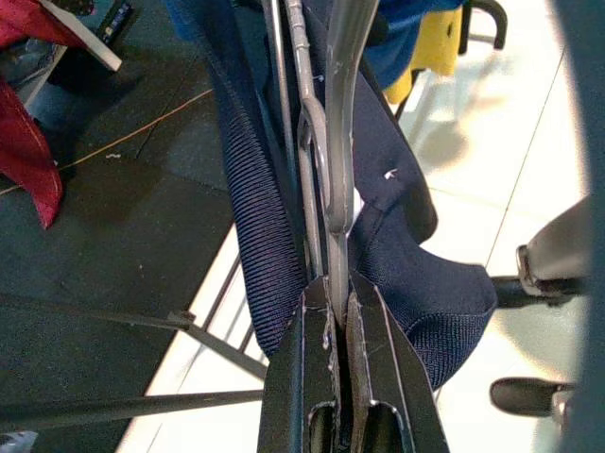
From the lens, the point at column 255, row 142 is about 5 inches away.
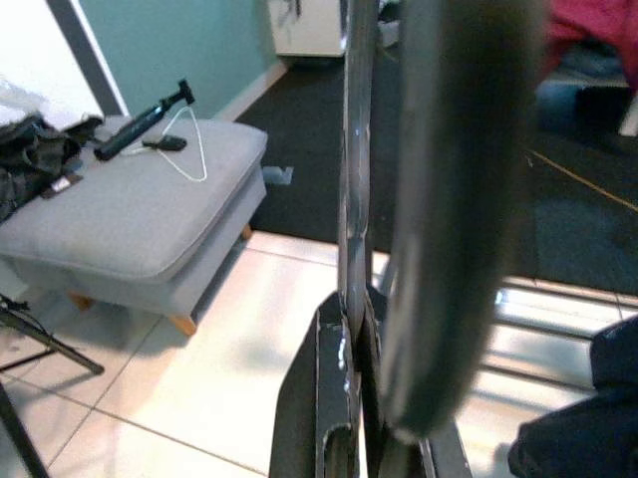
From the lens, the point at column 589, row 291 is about 36 inches away.
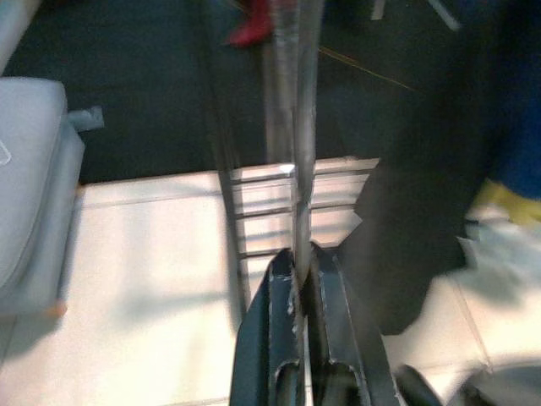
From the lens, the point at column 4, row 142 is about 25 inches away.
